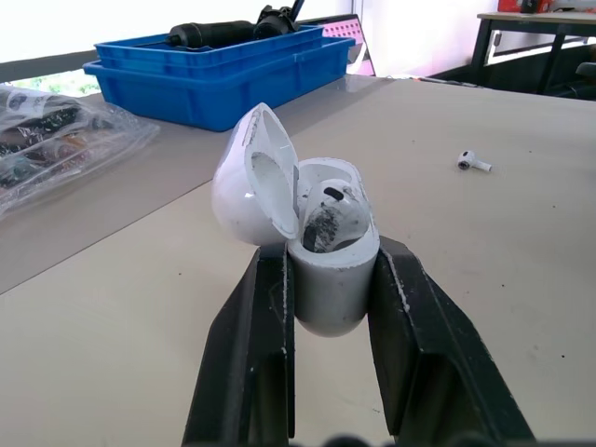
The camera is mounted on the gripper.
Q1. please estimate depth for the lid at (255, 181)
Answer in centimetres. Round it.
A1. Approximately 7cm.

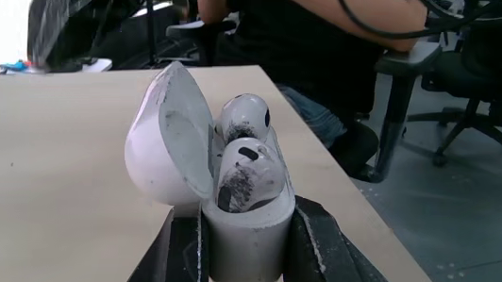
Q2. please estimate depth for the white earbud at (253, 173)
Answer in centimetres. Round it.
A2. Approximately 7cm.

